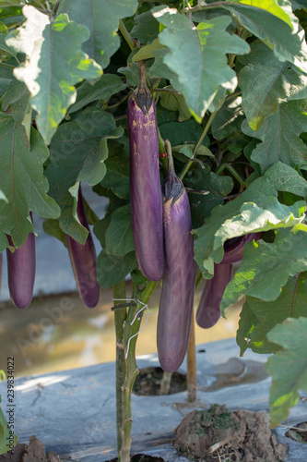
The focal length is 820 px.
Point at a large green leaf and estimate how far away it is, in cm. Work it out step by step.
Position in the image: (52, 65)
Endpoints: (45, 15), (49, 142)
Span in the image = √((49 - 45)² + (142 - 15)²) = 127 px
Physical span ≈ 12.9 cm
Depth = focal length × physical span / span in the image = 820 × 12.9 / 127 = 83.3 cm
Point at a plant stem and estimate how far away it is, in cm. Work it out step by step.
Position in the image: (119, 355)
Endpoints: (119, 451), (123, 279)
Span in the image = √((123 - 119)² + (451 - 279)²) = 172 px
Physical span ≈ 25.4 cm
Depth = focal length × physical span / span in the image = 820 × 25.4 / 172 = 121.1 cm
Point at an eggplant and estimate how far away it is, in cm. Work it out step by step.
Position in the image: (175, 273)
Endpoints: (168, 142), (173, 371)
Span in the image = √((173 - 168)² + (371 - 142)²) = 229 px
Physical span ≈ 29.0 cm
Depth = focal length × physical span / span in the image = 820 × 29.0 / 229 = 103.8 cm
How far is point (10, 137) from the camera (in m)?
0.986
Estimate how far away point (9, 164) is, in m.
0.985
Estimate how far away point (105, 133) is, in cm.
105.2
